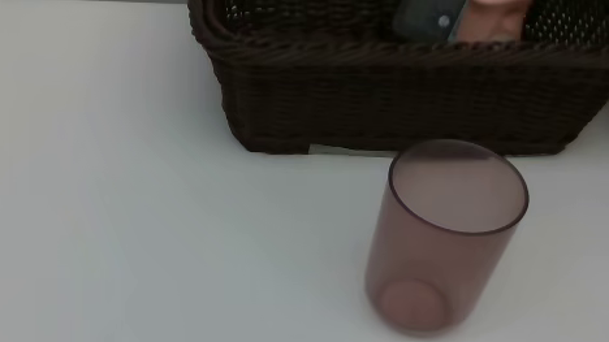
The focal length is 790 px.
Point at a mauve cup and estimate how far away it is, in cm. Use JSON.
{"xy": [444, 238], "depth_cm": 37.8}
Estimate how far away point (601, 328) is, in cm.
45.7
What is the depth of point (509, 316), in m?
0.459
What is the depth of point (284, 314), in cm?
45.2
